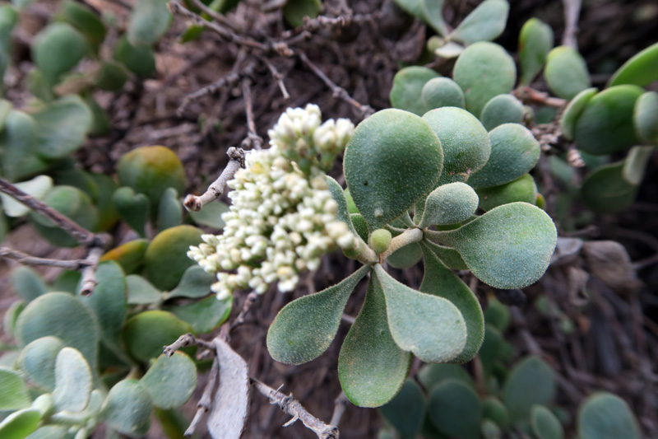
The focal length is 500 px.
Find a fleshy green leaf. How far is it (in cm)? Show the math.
Position in the image: (371, 355)
Endpoints: (371, 406), (373, 276)
Span in the image = sqrt((373 - 371)^2 + (406 - 276)^2) = 130 px
True span: about 3.1 cm
Distance from the camera = focal length * true span / span in the image = 500 * 3.1 / 130 = 11.9 cm
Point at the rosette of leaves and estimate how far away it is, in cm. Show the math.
Position in the image: (442, 301)
Endpoints: (346, 394), (477, 120)
Span in the image = sqrt((477 - 346)^2 + (394 - 120)^2) = 304 px
True span: about 7.0 cm
Distance from the camera = focal length * true span / span in the image = 500 * 7.0 / 304 = 11.5 cm
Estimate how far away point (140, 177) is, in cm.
18.0
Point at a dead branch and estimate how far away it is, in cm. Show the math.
Position in the image: (337, 89)
Endpoints: (297, 54), (368, 115)
Span in the image = sqrt((368 - 297)^2 + (115 - 54)^2) = 94 px
True span: about 3.3 cm
Distance from the camera = focal length * true span / span in the image = 500 * 3.3 / 94 = 17.6 cm
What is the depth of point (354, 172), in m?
0.114
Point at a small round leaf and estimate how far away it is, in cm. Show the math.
Position in the image: (506, 245)
Endpoints: (441, 240), (556, 240)
Span in the image = 556 - 441 = 115 px
True span: about 2.6 cm
Distance from the camera = focal length * true span / span in the image = 500 * 2.6 / 115 = 11.3 cm
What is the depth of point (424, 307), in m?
0.110
